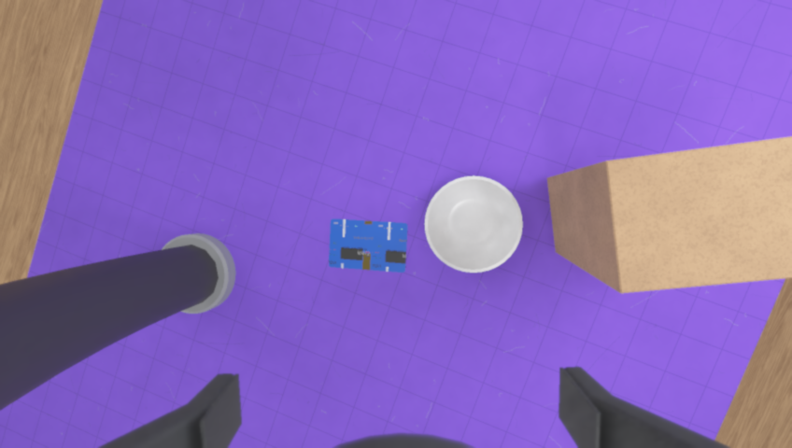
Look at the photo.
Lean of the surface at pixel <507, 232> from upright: 47 deg
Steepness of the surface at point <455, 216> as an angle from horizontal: 1 deg
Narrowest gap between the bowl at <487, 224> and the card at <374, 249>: 3 cm
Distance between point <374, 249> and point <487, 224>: 12 cm
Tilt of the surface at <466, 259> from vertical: 44 deg
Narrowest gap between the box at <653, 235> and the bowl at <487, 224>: 3 cm
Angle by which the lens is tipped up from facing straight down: 9 deg
